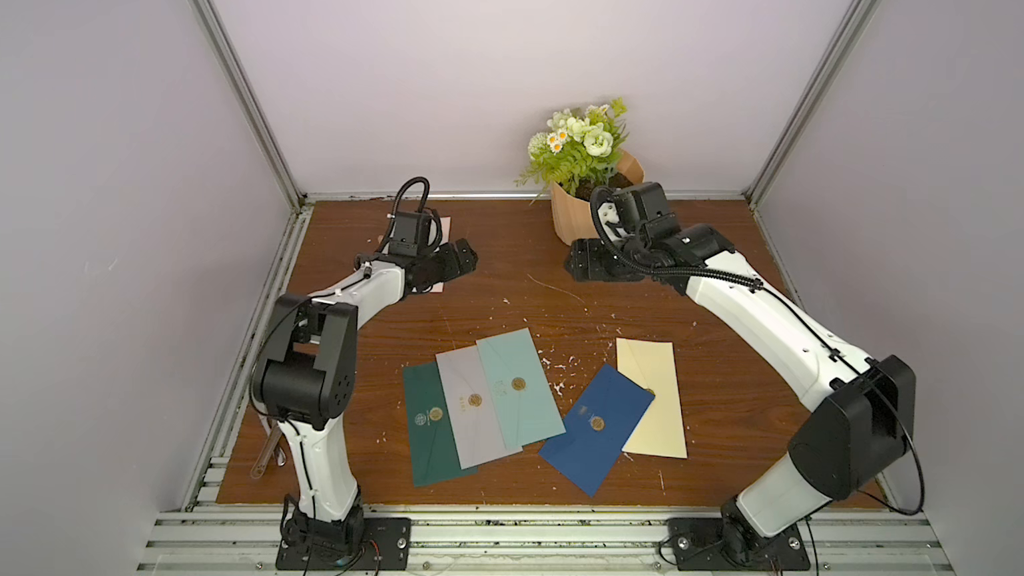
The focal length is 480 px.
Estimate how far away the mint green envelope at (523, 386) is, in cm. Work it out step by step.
True size ≈ 10.4 cm
Edges: (498, 396), (548, 375)
Size in pixels = √((548 - 498)² + (396 - 375)²) = 54 px
Depth = focal length × true size / size in pixels = 480 × 10.4 / 54 = 92.4 cm
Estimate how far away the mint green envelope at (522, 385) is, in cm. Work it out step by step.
True size ≈ 21.4 cm
Edges: (500, 333), (545, 437)
Size in pixels = √((545 - 500)² + (437 - 333)²) = 113 px
Depth = focal length × true size / size in pixels = 480 × 21.4 / 113 = 90.9 cm
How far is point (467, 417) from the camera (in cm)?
88.0
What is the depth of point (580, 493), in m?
0.793
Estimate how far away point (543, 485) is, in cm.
80.8
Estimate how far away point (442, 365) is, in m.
0.938
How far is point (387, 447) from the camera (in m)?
0.854
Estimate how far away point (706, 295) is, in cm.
55.2
